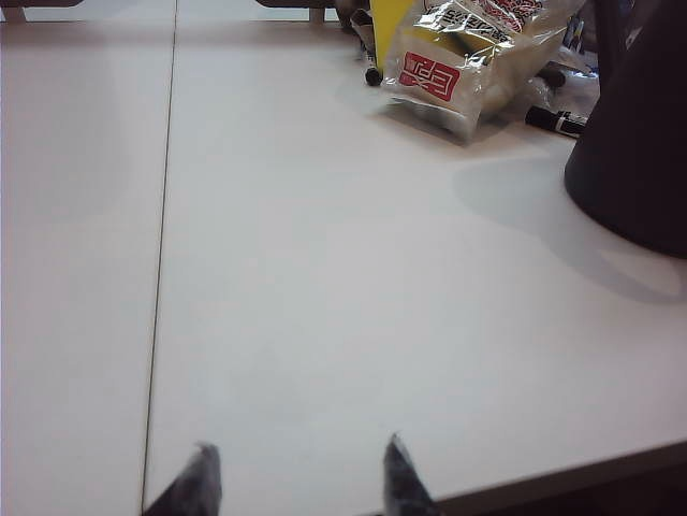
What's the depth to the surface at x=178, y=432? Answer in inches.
8.5 in
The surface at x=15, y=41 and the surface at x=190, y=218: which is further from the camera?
The surface at x=15, y=41
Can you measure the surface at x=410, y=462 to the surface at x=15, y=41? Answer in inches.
26.6 in
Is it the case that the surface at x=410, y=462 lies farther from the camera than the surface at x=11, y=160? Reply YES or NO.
NO
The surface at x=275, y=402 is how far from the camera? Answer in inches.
9.1 in
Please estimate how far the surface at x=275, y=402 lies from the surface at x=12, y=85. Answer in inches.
18.4 in
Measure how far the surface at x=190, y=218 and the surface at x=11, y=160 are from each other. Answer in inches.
6.5 in
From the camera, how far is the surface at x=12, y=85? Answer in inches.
19.4 in
